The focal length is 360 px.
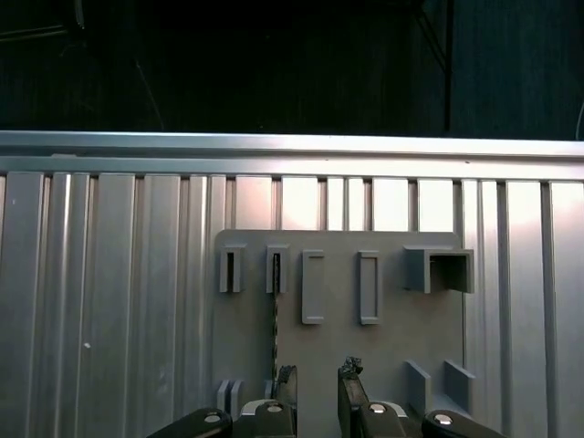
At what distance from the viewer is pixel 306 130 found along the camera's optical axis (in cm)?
111.2

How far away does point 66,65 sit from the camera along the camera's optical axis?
1124 mm

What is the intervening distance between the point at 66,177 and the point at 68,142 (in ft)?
0.099

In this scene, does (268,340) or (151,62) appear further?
(151,62)

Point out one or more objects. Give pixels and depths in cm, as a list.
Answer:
- grey holder tray (383, 346): 29.9 cm

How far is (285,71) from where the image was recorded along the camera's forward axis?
112.6cm

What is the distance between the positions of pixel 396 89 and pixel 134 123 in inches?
32.25

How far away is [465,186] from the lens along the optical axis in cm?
31.6

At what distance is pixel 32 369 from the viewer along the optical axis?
29.9cm

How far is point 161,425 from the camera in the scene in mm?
298

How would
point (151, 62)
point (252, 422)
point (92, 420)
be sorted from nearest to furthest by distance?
point (252, 422) < point (92, 420) < point (151, 62)

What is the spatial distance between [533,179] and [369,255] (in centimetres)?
16.8

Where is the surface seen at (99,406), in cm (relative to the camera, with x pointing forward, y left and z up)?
(29.8, 16.0, -15.3)

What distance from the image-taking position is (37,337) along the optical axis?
300 millimetres

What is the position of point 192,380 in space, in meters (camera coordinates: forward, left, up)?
(0.300, 0.081, -0.131)

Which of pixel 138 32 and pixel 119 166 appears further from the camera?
pixel 138 32

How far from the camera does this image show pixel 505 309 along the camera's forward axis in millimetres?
309

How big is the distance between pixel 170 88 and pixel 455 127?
0.897 m
